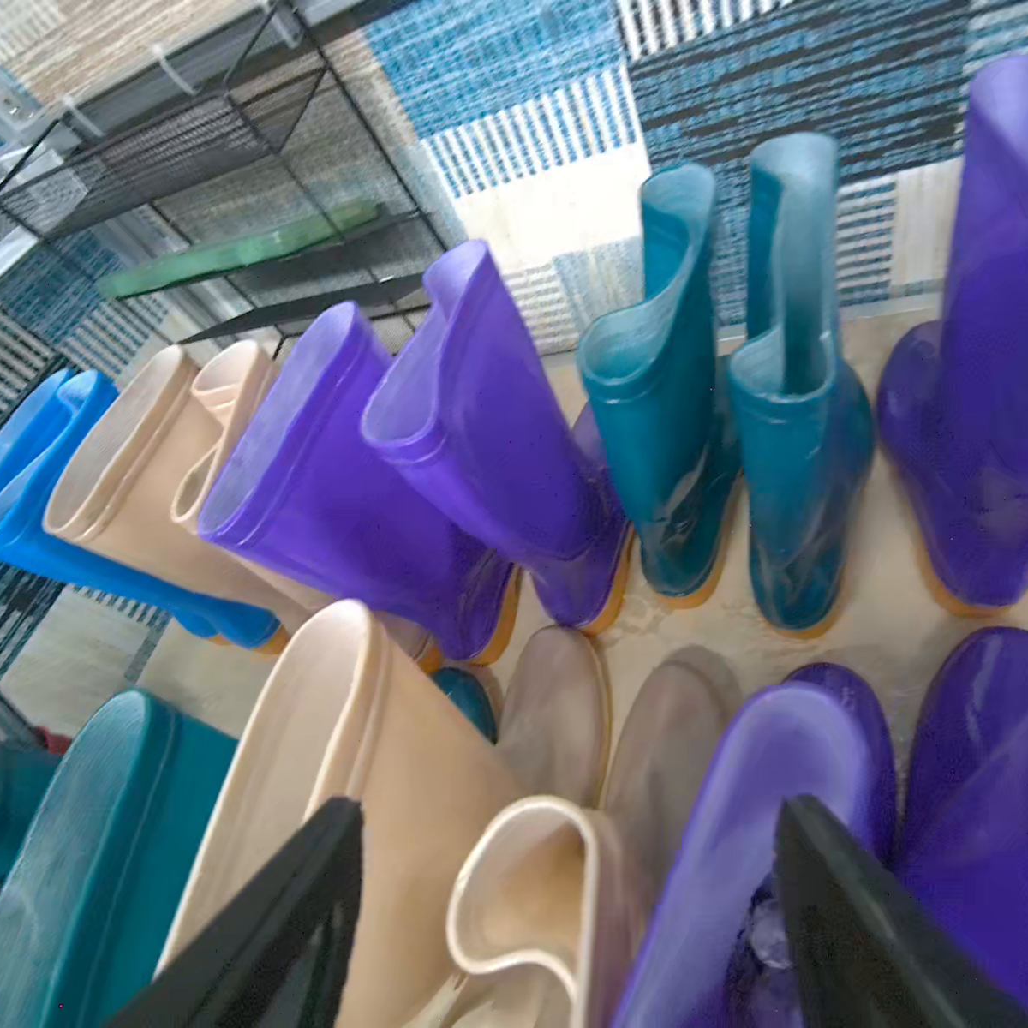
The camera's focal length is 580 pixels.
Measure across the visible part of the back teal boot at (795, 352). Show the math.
Real size ≈ 29.2 cm
Endpoints: (771, 139), (826, 628)
Size in pixels = sqrt((826 - 771)^2 + (628 - 139)^2) = 492 px
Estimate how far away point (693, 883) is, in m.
0.150
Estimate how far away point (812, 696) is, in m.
0.157
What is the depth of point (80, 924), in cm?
21.3
